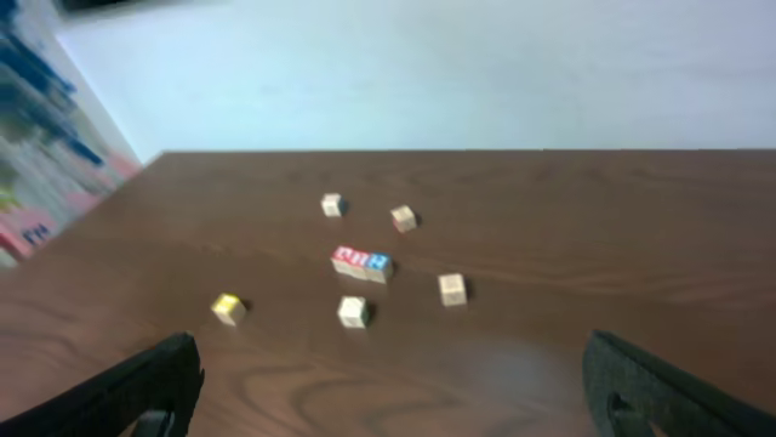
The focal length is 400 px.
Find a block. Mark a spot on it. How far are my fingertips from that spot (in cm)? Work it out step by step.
Where the fingertips would meet: pixel (383, 361), depth ≈ 9.5 cm
Block: pixel (227, 307), depth ≈ 58.2 cm
Ahead = object depth - fingertip depth = 58.2 - 9.5 = 48.7 cm
Right of the fingertips ≈ -23.3 cm
Down from the fingertips ≈ 10.0 cm
Total distance = sqrt(ahead^2 + right^2 + down^2) = sqrt(48.7^2 + (-23.3)^2 + 10.0^2) = 54.9 cm
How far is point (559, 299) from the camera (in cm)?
51.4
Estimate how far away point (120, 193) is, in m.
1.022
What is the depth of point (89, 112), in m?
1.187
